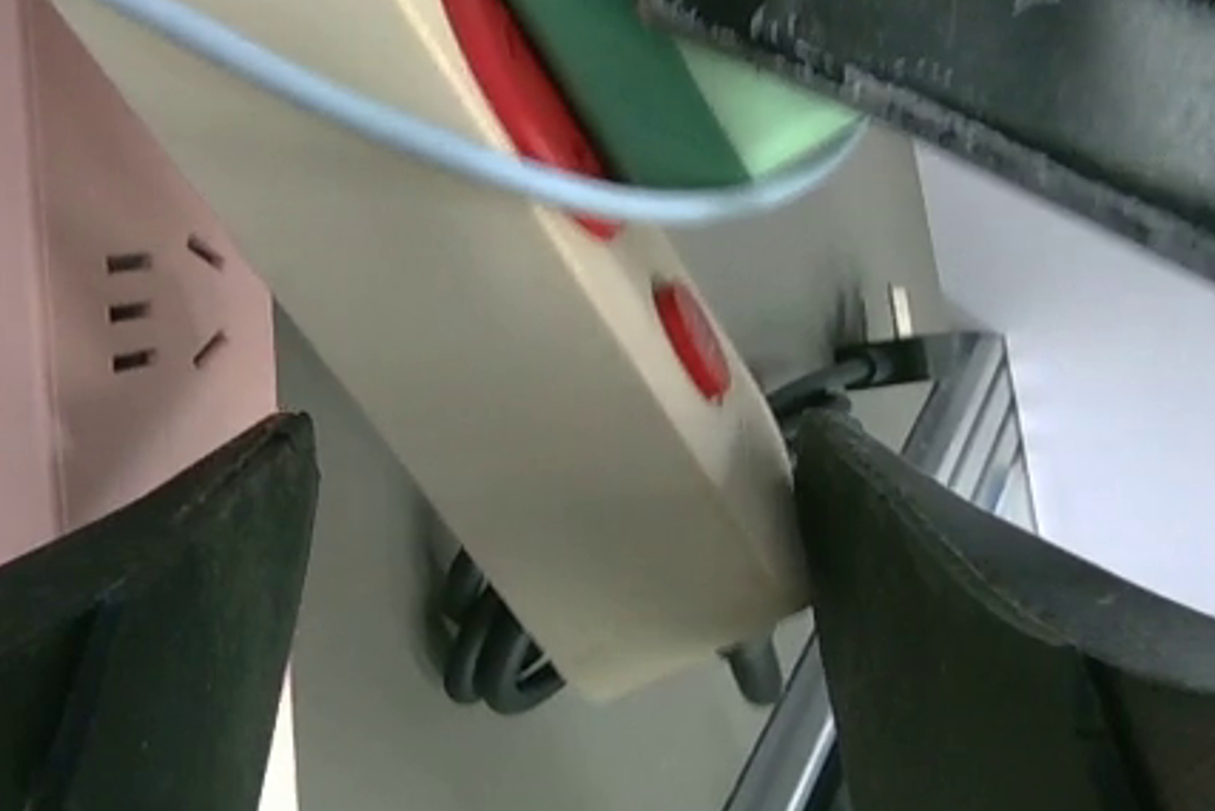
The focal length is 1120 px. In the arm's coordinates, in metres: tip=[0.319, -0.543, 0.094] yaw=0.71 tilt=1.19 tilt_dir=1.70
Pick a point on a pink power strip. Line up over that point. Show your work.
Pink power strip: pixel (89, 320)
Going straight down, the gripper lands at: (550, 438)
Gap right in the image: about -0.043 m
Gap up in the image: about 0.016 m
Image right, in the arm's axes = (cos(yaw), sin(yaw)) = (cos(0.71), sin(0.71)) = (0.758, 0.652)
Image up, in the arm's axes = (-sin(yaw), cos(yaw)) = (-0.652, 0.758)
Move = gap right * image right + gap up * image up = -0.043 * (0.758, 0.652) + 0.016 * (-0.652, 0.758) = (-0.043, -0.016) m
Goal = tip + move = (0.319, -0.543) + (-0.043, -0.016) = (0.276, -0.559) m
Distance to move = sqrt((-0.043)^2 + (-0.016)^2) = 0.046 m
Lined up to begin with (within 0.02 m)? 0.046 >= 0.02, so no
